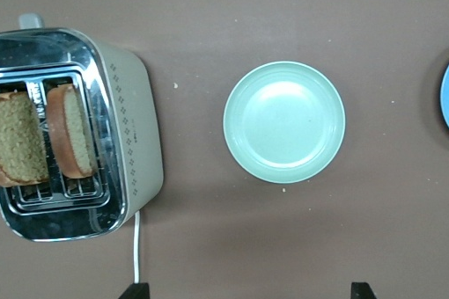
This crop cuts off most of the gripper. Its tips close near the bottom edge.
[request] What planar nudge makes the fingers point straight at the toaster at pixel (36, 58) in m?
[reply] Slide 0.251 meters left and 0.157 meters up.
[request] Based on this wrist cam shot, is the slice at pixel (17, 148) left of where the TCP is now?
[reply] Yes.
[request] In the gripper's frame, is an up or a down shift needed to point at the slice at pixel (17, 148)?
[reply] Go up.
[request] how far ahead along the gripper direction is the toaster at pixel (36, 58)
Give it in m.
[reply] Approx. 0.223 meters.
